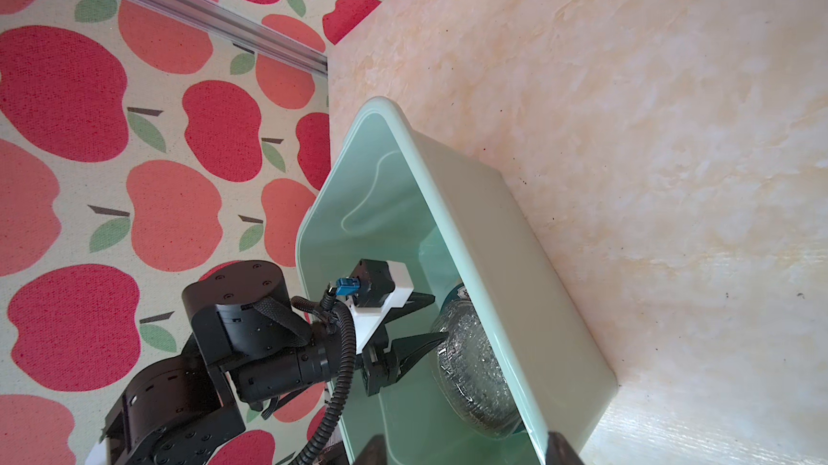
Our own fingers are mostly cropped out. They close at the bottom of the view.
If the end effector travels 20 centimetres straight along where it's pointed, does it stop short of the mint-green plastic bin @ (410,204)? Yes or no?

Yes.

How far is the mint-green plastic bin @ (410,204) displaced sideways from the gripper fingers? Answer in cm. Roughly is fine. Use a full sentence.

Measured sideways from the fingers, the position of the mint-green plastic bin @ (410,204) is 7 centimetres left.

